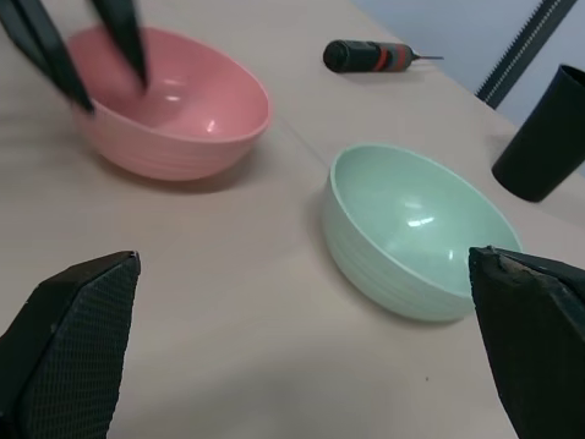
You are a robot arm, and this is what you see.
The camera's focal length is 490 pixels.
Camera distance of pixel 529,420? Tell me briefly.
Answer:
Somewhere near 7.9 cm.
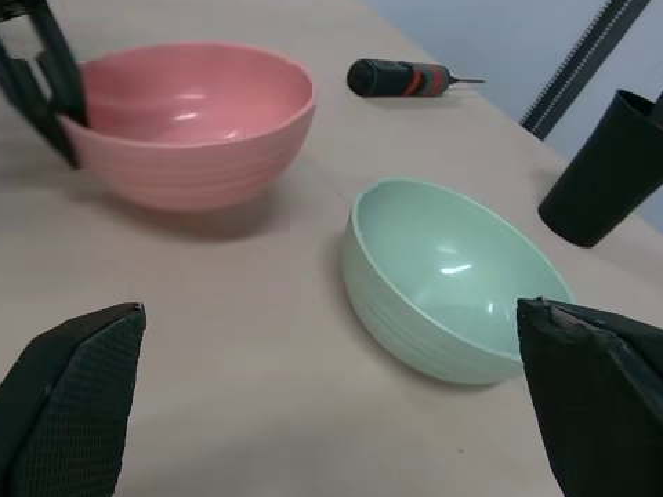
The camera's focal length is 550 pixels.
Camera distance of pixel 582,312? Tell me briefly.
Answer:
Somewhere near 8.7 cm.
